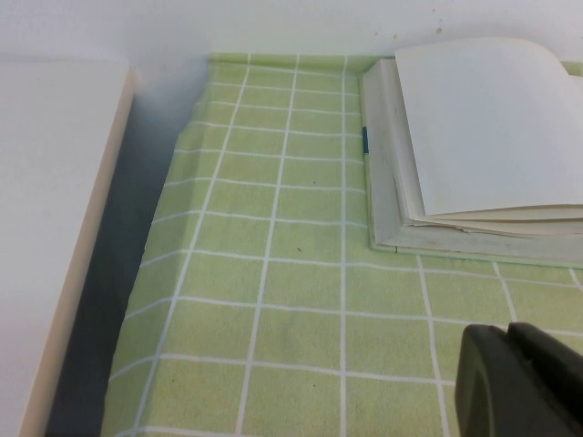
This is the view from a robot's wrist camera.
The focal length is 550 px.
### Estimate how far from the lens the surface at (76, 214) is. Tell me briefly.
Relative to the camera, the surface at (76, 214) sits at a depth of 16.5 inches.

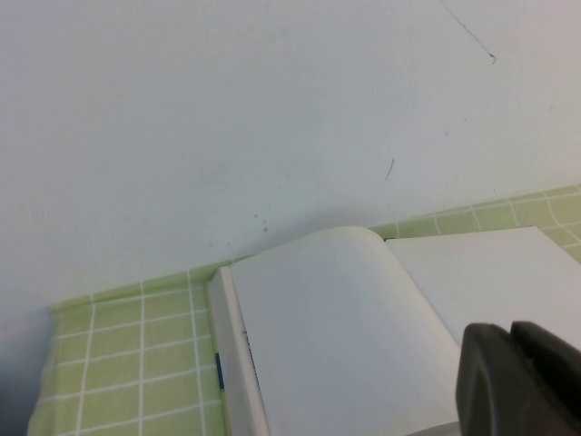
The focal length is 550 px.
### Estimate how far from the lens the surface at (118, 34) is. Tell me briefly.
Relative to the camera, the surface at (118, 34) sits at a depth of 17.3 inches.

